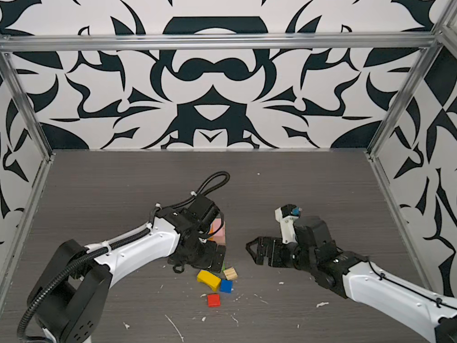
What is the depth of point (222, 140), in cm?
125.0
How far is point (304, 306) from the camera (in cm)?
88.3
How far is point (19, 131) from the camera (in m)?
1.124
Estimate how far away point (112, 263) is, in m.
0.503
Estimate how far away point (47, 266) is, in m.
0.495
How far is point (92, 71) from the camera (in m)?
1.033
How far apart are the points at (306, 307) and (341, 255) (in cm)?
27.9
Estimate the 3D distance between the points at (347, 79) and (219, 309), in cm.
78.4
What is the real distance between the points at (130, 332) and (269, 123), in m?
0.793
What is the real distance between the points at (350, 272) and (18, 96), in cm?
103.7
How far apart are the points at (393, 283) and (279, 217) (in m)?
0.304
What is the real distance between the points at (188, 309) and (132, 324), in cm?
14.2
